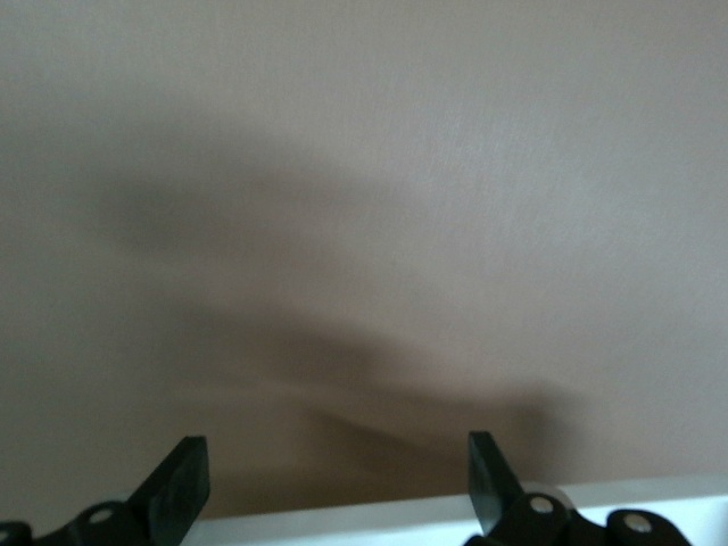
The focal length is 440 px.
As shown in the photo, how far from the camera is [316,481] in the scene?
0.213 m

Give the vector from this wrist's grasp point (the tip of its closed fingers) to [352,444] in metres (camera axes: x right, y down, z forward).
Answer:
(0.003, 0.017, 0.046)

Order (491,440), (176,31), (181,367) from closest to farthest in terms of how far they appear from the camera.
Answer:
(491,440)
(176,31)
(181,367)

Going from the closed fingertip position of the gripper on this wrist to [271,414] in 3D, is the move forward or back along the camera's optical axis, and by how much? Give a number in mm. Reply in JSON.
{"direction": "forward", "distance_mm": 40}

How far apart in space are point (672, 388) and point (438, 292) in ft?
0.415

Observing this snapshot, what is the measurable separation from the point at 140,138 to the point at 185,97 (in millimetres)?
25

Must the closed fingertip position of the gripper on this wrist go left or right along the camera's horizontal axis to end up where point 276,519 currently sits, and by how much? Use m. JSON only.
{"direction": "left", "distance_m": 0.019}

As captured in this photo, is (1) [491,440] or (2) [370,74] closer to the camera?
(1) [491,440]

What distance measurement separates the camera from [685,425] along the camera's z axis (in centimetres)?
21.6

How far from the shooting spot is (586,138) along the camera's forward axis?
0.600 feet

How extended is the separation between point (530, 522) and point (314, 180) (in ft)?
0.457

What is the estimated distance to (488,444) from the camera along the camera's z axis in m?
0.137

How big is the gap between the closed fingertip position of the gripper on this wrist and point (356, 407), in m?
0.042

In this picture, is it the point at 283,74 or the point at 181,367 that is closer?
the point at 283,74

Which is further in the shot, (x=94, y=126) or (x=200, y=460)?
(x=94, y=126)

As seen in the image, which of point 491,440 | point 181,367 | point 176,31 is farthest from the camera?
point 181,367

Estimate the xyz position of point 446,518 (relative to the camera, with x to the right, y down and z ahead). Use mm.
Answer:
(27, 83, 151)

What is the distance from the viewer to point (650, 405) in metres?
0.213

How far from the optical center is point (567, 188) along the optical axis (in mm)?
187

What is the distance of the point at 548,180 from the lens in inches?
7.32

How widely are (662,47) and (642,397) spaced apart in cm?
15.6

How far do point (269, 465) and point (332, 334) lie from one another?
0.073 metres

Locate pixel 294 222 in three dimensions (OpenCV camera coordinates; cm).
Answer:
(-3.1, -2.3, 18.5)

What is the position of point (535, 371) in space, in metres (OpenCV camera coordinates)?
(0.078, 0.044, 0.206)

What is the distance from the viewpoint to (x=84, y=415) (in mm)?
200

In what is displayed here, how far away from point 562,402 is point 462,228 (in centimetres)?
9.9

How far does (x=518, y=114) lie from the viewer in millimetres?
179
